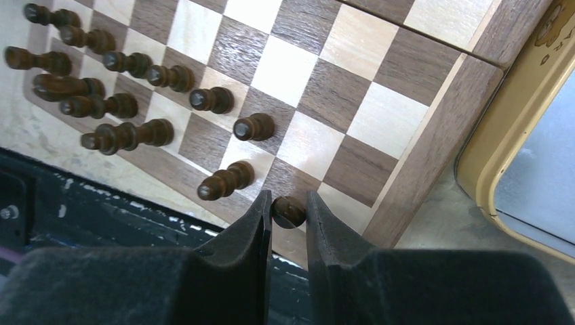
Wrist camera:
<question>Determine whether point x=377, y=52 or point x=287, y=158 is closer to the camera.</question>
<answer>Point x=377, y=52.</answer>
<question>Depth to point x=62, y=61, please. Round it.</question>
<answer>20 cm.</answer>
<question>which is deeper point x=180, y=236 or point x=525, y=84</question>
<answer>Point x=180, y=236.</answer>
<question>Depth to point x=201, y=147, please. Round it.</question>
<answer>19 cm.</answer>
<question>Point x=374, y=17 is how far from the camera? Round it.</question>
<answer>14 cm.</answer>
